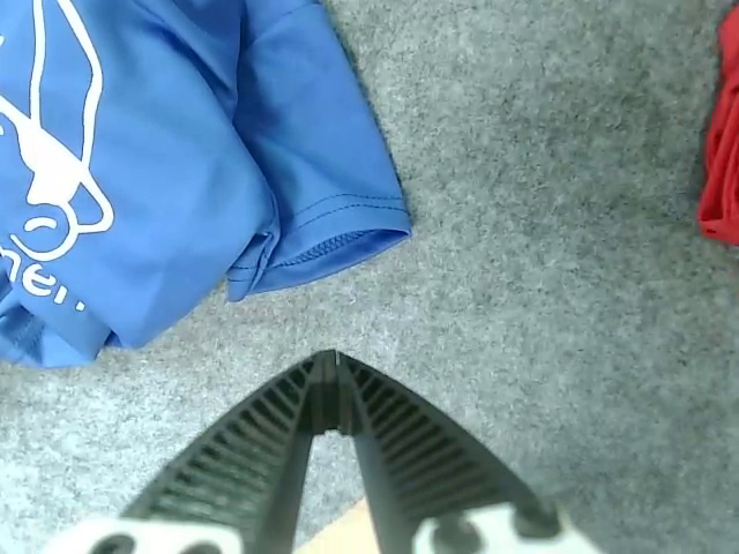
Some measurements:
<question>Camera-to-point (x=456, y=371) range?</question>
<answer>approx. 24.0cm</answer>
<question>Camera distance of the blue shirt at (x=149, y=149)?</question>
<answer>approx. 18.7cm</answer>
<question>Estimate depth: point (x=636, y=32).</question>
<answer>approx. 21.3cm</answer>
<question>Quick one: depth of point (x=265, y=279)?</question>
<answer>approx. 23.6cm</answer>
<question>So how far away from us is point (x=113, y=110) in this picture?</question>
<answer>approx. 18.2cm</answer>
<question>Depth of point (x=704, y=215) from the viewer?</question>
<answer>approx. 21.6cm</answer>
